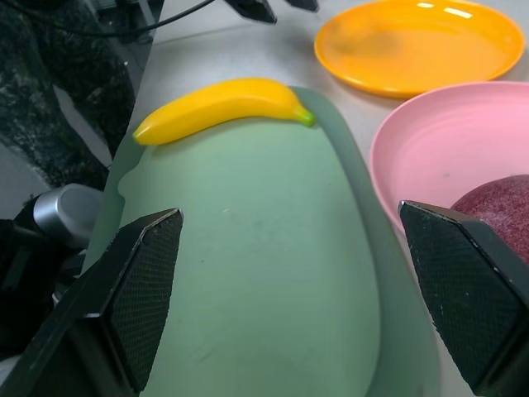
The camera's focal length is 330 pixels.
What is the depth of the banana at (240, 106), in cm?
29.5
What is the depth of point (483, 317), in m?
0.07
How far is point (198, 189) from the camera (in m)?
0.26
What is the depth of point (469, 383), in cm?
6.9
